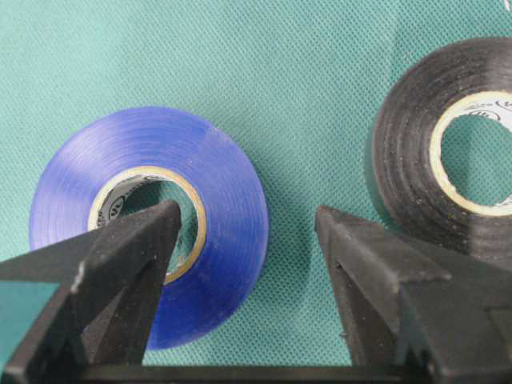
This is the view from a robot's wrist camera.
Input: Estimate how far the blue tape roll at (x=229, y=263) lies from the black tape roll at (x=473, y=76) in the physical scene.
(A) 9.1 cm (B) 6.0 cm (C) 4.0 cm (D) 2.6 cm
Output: A
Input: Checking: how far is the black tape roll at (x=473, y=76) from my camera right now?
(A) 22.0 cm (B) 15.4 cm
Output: B
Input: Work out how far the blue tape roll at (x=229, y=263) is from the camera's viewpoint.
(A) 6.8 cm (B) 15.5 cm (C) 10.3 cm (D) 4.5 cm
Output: B
